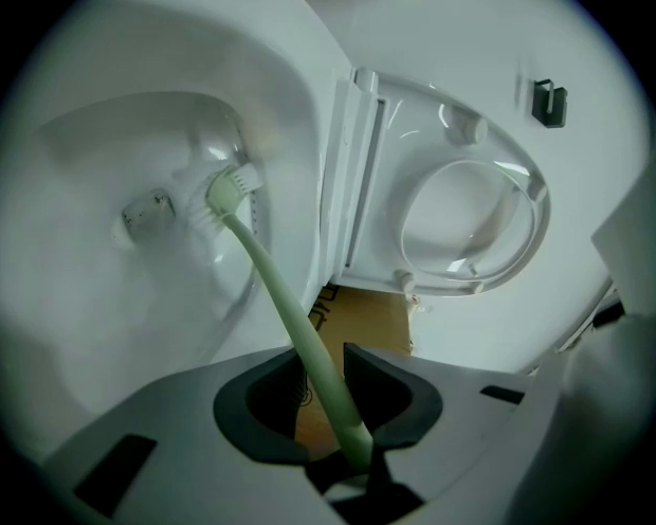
Q1. The bristles located at 249,178 and the brush handle located at 302,331: which is further from the camera?
A1. The bristles

Q2. The surface at 183,248 and the surface at 448,292: which is further from the camera?
A2. The surface at 448,292

Q3. The surface at 418,292 and the surface at 258,184: which is further from the camera?
A3. The surface at 418,292

Q4. The surface at 311,261 and the surface at 284,306: which is further from the camera?
A4. The surface at 311,261

Q5. Along the viewing direction, how far away is the surface at 229,284?
A5. 26.2 cm

Q6. Can you estimate how far the brush handle located at 302,331 is from the bristles located at 249,178?
A6. 19.5 cm

